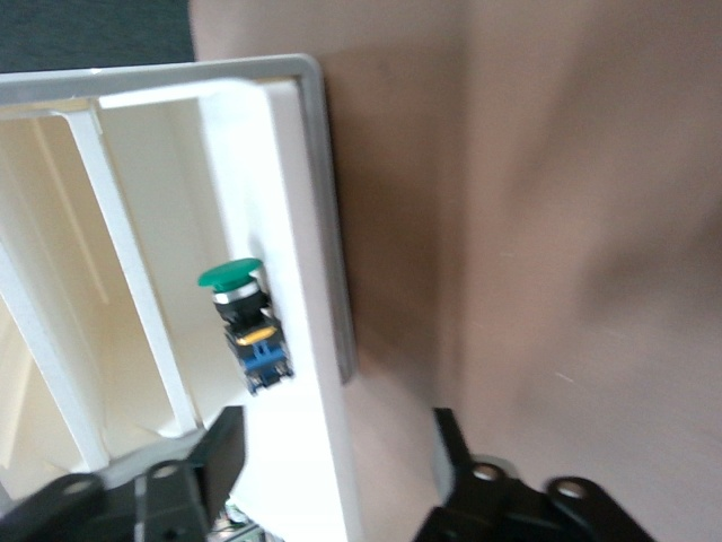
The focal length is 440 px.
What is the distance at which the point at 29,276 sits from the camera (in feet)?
0.890

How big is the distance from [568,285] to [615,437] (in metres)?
0.064

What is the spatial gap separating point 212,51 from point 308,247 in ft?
1.365

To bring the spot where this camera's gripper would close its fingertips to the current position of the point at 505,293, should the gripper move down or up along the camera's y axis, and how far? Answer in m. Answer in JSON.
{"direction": "up", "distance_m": 0.054}

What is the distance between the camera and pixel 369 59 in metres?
0.256

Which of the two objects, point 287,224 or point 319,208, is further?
point 319,208

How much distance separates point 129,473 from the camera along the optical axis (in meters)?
0.309

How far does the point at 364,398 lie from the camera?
41.5 cm

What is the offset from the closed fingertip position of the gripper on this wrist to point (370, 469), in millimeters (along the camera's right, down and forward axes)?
(17, 141, 294)

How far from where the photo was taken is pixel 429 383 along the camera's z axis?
297 mm

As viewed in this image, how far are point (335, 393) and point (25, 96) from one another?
0.838 feet

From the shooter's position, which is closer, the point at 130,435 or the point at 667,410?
the point at 667,410

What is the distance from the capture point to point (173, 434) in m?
0.335

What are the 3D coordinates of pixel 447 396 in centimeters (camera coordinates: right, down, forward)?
(5.3, 7.8, 28.1)

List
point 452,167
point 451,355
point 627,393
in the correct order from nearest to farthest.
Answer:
point 627,393, point 452,167, point 451,355

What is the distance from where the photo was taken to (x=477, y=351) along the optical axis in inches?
9.43

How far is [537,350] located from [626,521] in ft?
0.360

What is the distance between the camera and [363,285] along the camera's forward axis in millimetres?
348

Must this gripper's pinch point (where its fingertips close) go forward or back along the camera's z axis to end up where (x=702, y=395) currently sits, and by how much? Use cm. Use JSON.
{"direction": "back", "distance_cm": 2.4}

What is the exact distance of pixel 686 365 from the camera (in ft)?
0.466

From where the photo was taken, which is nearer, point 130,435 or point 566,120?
point 566,120

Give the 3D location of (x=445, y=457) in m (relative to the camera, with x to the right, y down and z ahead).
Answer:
(0.024, 0.054, 0.130)

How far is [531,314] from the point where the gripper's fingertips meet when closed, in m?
0.102

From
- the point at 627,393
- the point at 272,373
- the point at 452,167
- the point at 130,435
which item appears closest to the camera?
the point at 627,393

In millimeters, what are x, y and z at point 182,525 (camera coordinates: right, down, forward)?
(-36, 49, 85)

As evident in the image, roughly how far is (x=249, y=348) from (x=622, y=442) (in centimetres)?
21.1

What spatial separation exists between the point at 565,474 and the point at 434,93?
0.194 m
